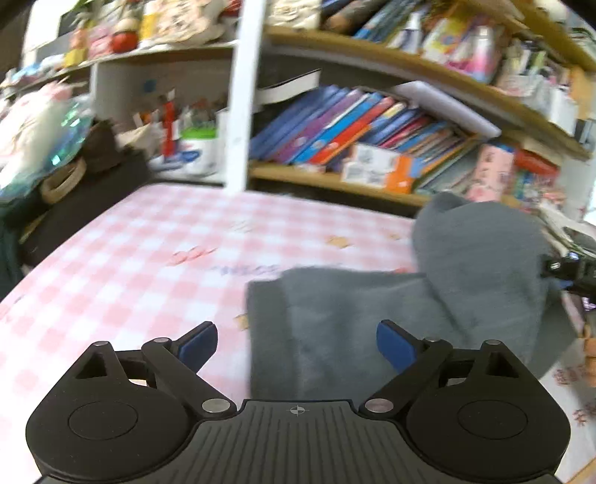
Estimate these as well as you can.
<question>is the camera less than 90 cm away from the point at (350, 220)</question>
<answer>yes</answer>
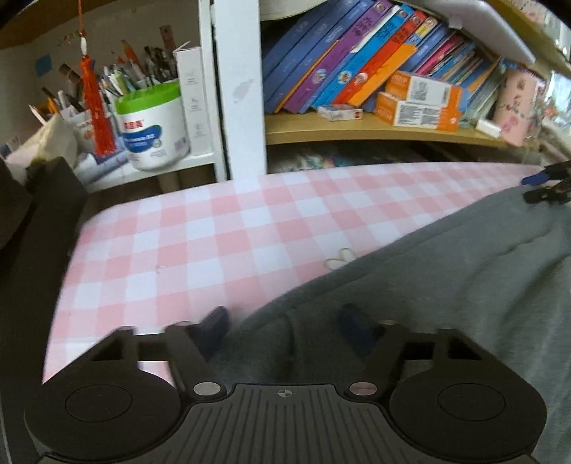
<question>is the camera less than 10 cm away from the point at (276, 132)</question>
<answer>no</answer>
